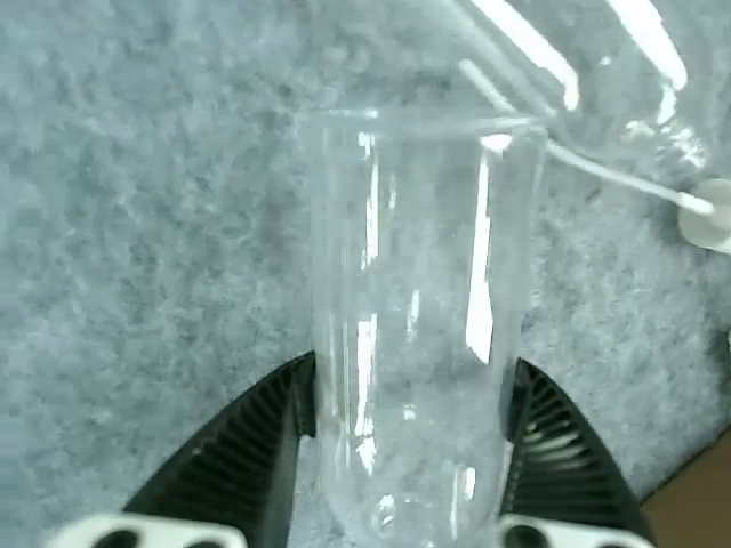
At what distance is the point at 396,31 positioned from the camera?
133mm

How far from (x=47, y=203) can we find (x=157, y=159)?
0.025 m

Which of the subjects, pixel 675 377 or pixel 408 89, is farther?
pixel 675 377

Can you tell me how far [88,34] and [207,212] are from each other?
0.043 metres

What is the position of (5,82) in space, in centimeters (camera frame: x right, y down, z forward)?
(-7.6, -3.9, 10.4)

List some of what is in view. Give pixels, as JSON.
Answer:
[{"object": "clear bottle", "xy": [411, 321]}]

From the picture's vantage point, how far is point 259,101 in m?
0.123

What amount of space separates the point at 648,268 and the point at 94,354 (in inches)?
7.02

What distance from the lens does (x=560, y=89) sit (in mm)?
156

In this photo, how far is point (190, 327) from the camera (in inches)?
5.08

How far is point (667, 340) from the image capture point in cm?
20.0

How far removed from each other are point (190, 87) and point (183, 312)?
0.174ft

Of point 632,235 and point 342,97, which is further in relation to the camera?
point 632,235

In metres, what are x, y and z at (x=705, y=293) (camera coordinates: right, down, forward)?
(0.128, 0.008, 0.203)

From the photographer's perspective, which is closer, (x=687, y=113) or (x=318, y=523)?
(x=318, y=523)

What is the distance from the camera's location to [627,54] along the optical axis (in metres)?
0.163

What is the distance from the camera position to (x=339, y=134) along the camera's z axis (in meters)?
0.131

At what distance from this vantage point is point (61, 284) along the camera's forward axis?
0.116 m
